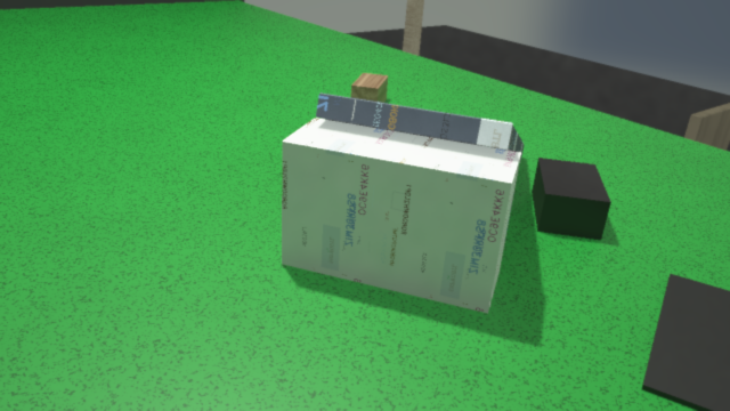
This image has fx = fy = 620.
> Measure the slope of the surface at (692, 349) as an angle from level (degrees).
About 0 degrees
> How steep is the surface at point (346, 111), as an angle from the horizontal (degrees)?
About 69 degrees
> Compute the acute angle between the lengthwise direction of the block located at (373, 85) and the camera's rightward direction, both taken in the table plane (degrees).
About 78 degrees
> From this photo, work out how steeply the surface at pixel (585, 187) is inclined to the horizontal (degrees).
About 0 degrees
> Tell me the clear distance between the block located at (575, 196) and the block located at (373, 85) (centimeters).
About 19.2 cm
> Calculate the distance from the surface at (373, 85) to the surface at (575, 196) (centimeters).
About 26.1 cm
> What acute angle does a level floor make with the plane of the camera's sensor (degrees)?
About 64 degrees
